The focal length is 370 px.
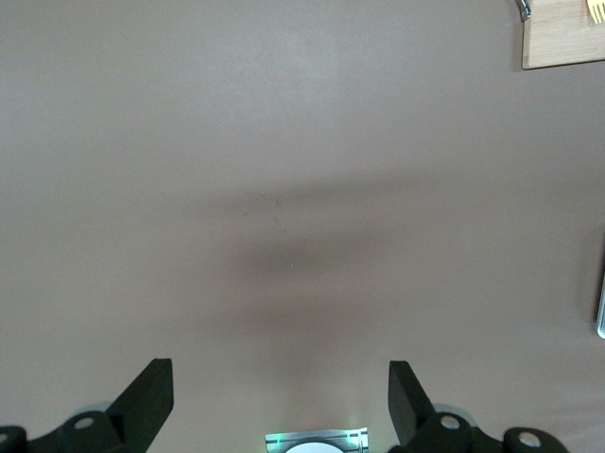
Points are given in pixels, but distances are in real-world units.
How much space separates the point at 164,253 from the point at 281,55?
1.131 feet

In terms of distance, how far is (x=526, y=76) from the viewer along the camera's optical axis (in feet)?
1.652

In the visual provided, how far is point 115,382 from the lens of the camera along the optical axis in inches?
25.67

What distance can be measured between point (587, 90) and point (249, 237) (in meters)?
0.529

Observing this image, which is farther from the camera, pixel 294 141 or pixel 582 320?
pixel 582 320

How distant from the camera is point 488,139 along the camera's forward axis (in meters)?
0.528

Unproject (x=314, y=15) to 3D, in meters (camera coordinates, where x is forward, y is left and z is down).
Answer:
(0.480, -0.012, -0.285)

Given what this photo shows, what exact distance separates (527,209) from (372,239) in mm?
240

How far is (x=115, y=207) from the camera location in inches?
21.92

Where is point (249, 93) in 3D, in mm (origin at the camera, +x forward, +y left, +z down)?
(509, 79, -191)

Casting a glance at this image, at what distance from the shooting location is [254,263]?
0.584 metres

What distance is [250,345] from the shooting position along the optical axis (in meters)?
0.629

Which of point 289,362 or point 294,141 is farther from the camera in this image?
point 289,362

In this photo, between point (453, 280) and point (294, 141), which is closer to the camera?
point (294, 141)

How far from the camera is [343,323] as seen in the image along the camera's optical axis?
2.021ft

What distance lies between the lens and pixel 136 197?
552mm

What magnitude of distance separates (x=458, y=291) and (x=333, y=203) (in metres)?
0.255
